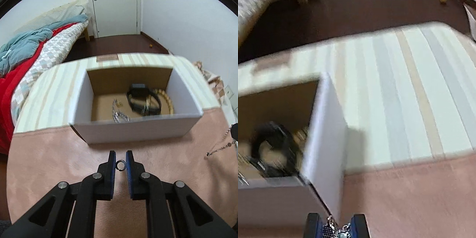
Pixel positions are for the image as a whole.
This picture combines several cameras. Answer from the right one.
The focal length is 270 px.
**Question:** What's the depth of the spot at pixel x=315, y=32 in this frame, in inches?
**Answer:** It's about 65.2 in away.

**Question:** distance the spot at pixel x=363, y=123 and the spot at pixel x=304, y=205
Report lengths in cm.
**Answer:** It's about 13.0 cm.

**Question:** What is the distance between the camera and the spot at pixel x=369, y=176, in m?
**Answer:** Maybe 0.247 m.

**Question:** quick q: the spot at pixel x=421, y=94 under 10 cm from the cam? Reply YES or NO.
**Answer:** NO.

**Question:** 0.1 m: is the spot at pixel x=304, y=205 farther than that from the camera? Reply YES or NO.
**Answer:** YES.

